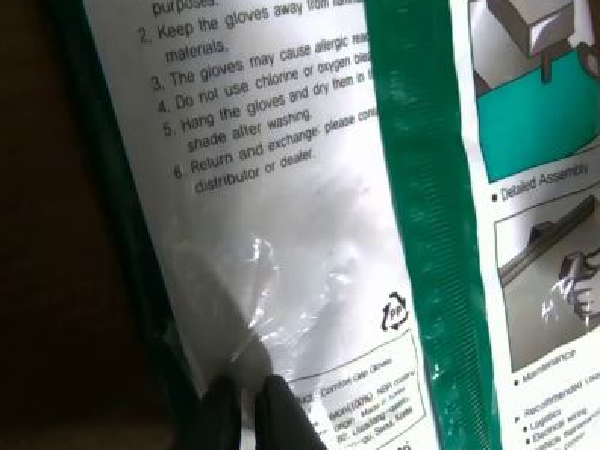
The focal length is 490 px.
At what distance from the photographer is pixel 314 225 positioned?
0.09 m

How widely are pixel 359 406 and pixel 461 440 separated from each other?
0.102 feet

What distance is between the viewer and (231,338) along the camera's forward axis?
87 mm

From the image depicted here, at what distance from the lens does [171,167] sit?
78mm

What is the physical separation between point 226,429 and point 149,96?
53mm

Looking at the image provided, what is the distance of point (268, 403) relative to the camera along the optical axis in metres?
0.08

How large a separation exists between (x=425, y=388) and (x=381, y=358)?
0.050 ft

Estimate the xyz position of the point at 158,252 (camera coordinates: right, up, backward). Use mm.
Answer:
(-24, -5, -80)

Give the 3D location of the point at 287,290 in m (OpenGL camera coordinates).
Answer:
(-0.003, -0.012, -0.089)

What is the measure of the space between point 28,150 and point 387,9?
2.66 inches

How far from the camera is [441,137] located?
103 millimetres

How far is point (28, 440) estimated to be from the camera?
0.08 m

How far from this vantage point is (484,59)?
0.10m

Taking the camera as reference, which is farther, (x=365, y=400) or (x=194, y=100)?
(x=365, y=400)

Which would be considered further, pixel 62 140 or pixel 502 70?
pixel 502 70

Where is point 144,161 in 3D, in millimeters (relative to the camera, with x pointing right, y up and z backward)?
(-25, 10, -76)

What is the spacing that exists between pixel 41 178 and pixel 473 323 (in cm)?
9.3

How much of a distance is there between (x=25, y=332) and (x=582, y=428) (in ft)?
0.45

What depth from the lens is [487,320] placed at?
0.12m

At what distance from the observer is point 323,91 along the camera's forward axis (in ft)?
0.29

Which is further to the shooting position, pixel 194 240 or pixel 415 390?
pixel 415 390
